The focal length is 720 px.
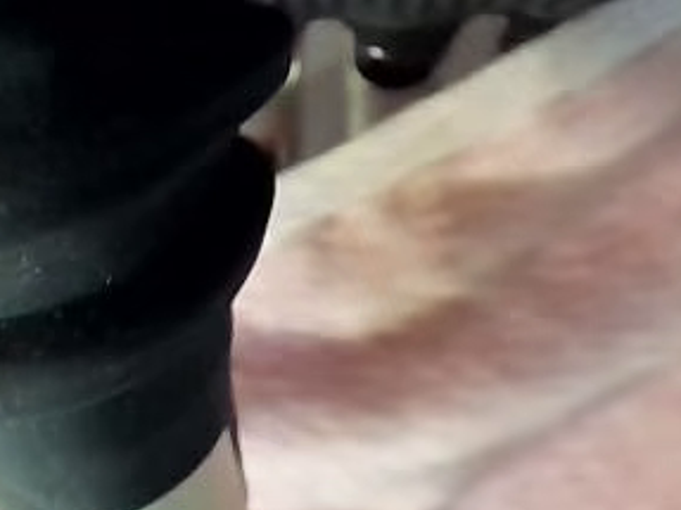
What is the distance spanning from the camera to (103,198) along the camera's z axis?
0.06 meters

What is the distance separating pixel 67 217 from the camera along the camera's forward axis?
0.06 m

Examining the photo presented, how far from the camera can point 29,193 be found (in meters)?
0.05

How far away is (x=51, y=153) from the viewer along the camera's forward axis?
0.05 meters

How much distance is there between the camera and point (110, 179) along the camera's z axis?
5.5cm

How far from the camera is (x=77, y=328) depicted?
0.187ft

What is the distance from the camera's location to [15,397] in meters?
0.06
